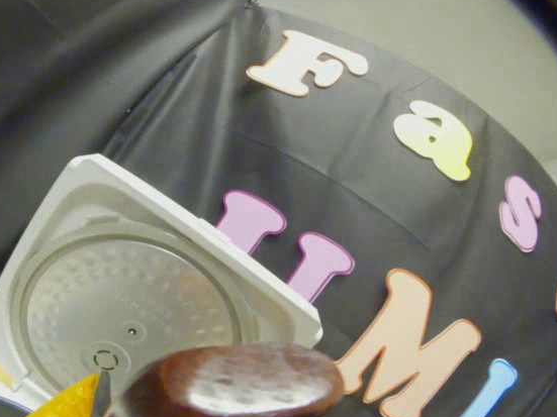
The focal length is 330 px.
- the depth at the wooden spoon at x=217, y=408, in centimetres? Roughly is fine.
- 4 centimeters
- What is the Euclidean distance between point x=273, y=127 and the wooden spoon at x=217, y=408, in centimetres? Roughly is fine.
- 78 centimeters
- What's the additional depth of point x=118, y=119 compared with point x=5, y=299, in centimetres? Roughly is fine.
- 47 centimeters
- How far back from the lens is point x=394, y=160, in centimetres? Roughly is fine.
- 79 centimeters
